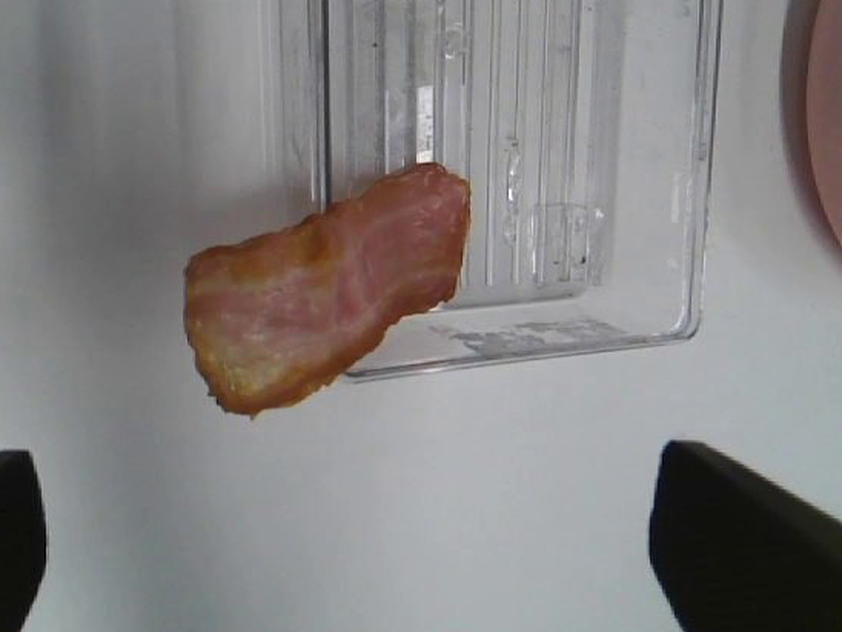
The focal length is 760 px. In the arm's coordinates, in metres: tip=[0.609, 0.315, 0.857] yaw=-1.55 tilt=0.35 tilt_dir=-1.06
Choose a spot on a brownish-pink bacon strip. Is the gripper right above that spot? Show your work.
Brownish-pink bacon strip: at (326, 286)
Going straight down, the gripper lands at: (260, 380)
Offset right in the image ~ 0.020 m
Offset up in the image ~ 0.020 m
Image right, in the arm's axes = (cos(yaw), sin(yaw)) = (cos(-1.55), sin(-1.55)) = (0.021, -1.000)
Image up, in the arm's axes = (-sin(yaw), cos(yaw)) = (1.000, 0.021)
Move = offset right * image right + offset up * image up = 0.020 * (0.021, -1.000) + 0.020 * (1.000, 0.021) = (0.020, -0.020) m
Target = tip + move = (0.609, 0.315) + (0.020, -0.020) = (0.629, 0.295) m
Length of the move = sqrt(0.020**2 + (-0.020)**2) = 0.028 m
Lined up (within 0.02 m)? 0.028 >= 0.02, so no
